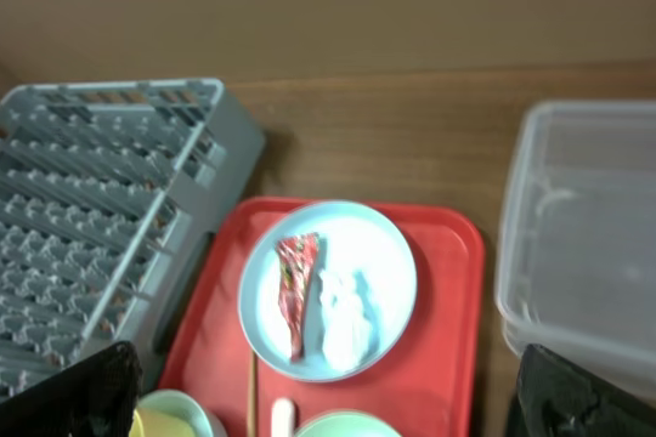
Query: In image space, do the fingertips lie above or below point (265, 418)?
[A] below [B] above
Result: [B]
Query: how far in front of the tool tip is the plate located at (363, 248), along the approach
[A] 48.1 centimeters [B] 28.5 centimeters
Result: [B]
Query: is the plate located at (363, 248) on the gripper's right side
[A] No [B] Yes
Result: [B]
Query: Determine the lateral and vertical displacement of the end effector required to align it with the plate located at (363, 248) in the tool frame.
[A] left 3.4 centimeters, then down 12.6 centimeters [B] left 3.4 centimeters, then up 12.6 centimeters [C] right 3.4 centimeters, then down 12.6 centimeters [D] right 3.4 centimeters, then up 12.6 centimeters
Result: [C]
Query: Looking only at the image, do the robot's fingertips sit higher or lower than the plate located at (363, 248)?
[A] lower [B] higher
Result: [A]
